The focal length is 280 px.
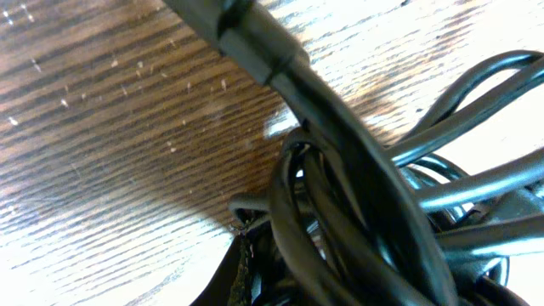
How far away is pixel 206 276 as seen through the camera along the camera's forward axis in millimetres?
110

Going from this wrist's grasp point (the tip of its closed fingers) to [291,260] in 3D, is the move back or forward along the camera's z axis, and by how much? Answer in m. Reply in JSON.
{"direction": "back", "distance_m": 0.038}

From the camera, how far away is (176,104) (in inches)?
3.06

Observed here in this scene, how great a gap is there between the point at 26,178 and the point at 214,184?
0.175ft

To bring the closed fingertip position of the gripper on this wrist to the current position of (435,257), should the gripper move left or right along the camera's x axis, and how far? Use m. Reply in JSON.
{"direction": "right", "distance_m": 0.034}

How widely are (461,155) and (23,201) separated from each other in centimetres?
15.1

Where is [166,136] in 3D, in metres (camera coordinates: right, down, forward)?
(-0.031, -0.005, 0.081)

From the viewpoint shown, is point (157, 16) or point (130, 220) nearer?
point (157, 16)

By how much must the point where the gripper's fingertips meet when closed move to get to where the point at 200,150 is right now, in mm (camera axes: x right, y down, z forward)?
(-21, -35, -10)

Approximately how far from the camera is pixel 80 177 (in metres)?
0.082

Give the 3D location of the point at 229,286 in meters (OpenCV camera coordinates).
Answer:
(-0.010, 0.029, 0.060)

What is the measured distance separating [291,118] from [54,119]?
2.57 inches

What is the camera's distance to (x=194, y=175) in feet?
0.291

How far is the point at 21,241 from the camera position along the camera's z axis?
8.7 cm

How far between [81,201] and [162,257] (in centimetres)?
3.4

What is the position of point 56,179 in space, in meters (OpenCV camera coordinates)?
(-0.064, 0.008, 0.081)

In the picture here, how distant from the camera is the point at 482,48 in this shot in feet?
0.289

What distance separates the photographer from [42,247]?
90mm

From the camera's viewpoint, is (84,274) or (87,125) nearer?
(87,125)

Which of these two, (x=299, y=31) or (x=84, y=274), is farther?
(x=84, y=274)

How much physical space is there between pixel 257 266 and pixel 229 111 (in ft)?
0.143

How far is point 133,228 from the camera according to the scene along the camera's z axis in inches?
3.67

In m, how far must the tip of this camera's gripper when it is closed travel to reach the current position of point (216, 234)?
0.021

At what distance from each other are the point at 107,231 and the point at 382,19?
0.109 metres

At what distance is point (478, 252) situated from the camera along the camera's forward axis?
0.202 ft
